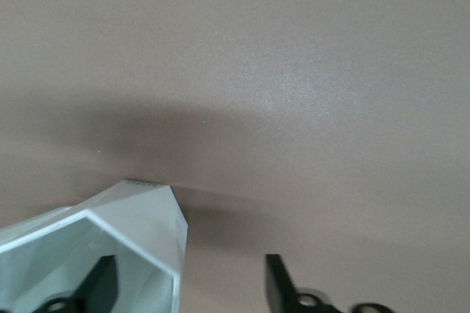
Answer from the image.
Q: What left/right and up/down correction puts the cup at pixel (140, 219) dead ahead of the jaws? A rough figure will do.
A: 2 cm left and 3 cm up
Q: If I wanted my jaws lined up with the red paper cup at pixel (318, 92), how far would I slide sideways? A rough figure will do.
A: no red paper cup visible
